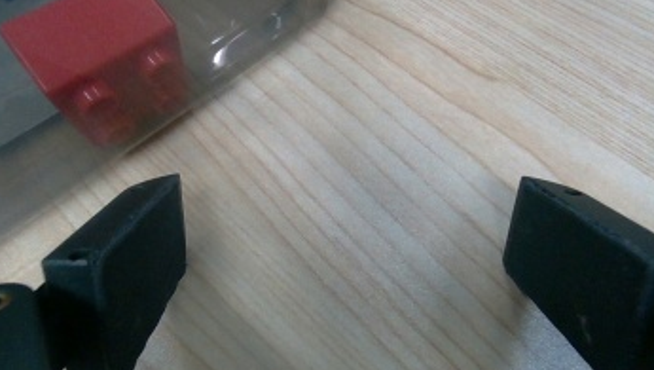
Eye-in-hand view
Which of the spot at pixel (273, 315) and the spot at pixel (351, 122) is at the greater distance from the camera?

The spot at pixel (351, 122)

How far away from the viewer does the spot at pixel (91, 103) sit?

About 3.4 inches

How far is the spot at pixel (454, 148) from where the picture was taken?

About 4.6 inches

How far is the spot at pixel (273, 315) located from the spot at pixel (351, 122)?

About 2.3 inches

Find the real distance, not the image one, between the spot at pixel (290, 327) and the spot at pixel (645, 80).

About 5.2 inches

